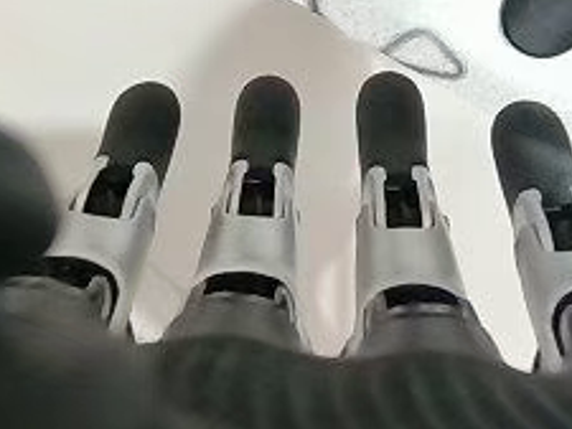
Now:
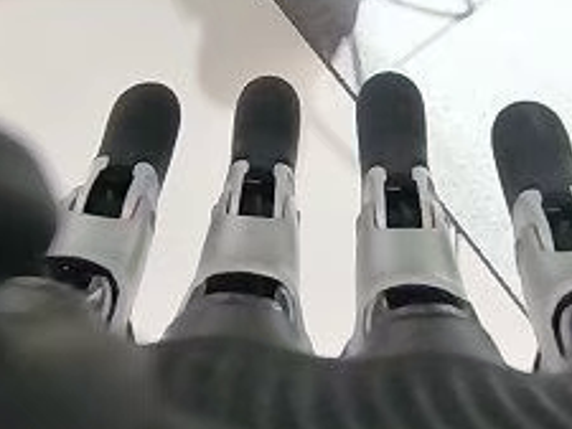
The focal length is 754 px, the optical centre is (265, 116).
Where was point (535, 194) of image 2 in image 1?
on the gripper
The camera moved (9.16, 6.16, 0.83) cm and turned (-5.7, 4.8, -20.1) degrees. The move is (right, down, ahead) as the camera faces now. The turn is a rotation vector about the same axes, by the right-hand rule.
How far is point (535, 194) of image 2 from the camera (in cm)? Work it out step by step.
Same point in image 1: it moves with the camera, so can't triangulate
Depth ≈ 11.0 cm
